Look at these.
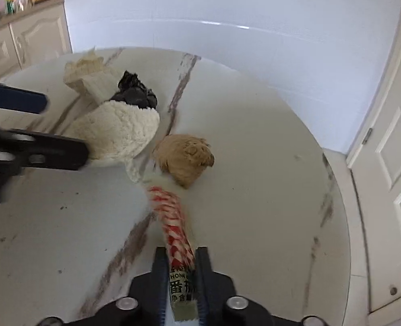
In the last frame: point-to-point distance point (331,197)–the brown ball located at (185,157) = 11.0 cm.
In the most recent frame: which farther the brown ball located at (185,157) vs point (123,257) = The brown ball located at (185,157).
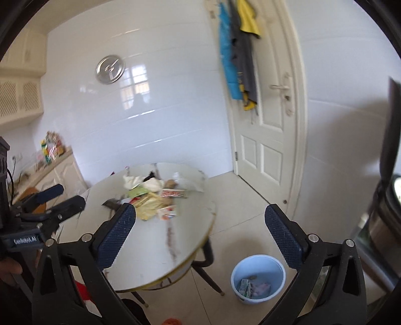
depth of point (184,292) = 67.4 cm.
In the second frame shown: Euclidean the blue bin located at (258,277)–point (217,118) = 146.9 cm.
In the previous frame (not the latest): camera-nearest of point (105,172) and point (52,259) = Point (52,259).
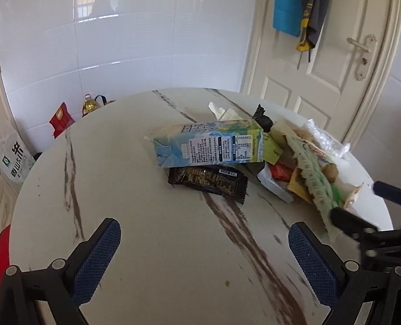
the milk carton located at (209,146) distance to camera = 27.6 cm.
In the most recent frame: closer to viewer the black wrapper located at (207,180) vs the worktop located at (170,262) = The worktop.
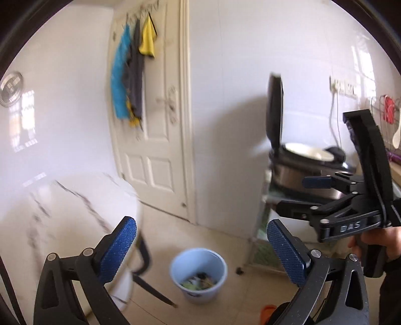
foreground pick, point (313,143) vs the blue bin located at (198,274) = Point (313,143).
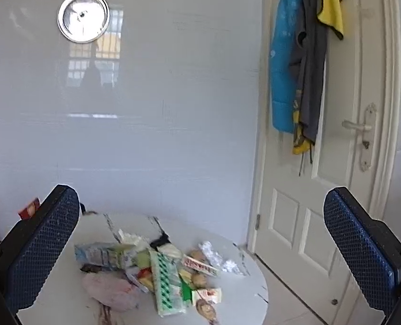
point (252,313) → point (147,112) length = 131.9 cm.
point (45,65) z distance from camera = 135.6 cm.
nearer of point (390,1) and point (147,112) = Point (390,1).
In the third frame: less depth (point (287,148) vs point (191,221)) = Point (191,221).
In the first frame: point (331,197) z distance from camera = 16.5 cm.
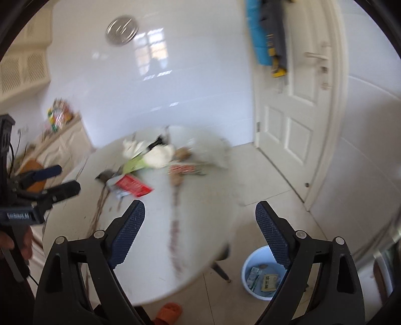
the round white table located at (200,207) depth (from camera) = 23.8 cm.
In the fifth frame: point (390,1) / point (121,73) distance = 133.6 cm.
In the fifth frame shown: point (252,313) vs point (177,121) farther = Point (177,121).
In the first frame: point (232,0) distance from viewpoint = 96.7 cm.
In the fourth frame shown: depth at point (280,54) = 56.0 cm.
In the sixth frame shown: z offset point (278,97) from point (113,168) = 59.2 cm.
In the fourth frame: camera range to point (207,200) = 111.8 cm.
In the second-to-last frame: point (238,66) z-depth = 169.1 cm.
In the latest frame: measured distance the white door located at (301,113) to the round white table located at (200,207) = 91.1 cm.
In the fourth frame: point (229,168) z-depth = 93.6 cm.
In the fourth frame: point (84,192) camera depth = 34.3 cm.
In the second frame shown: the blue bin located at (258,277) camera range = 64.9 cm.
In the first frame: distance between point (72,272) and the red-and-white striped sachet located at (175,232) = 6.2 cm.
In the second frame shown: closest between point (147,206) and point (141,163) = Point (147,206).
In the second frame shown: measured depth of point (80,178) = 132.1 cm.
